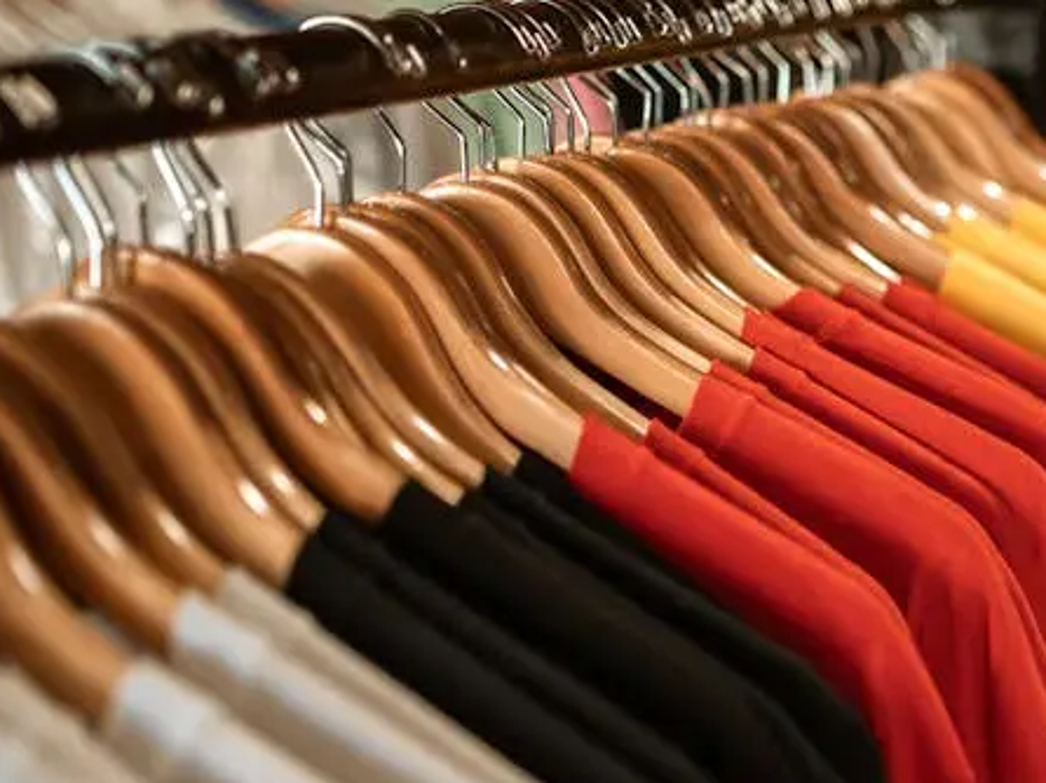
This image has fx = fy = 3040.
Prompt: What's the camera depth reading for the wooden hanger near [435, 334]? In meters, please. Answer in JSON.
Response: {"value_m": 1.64}

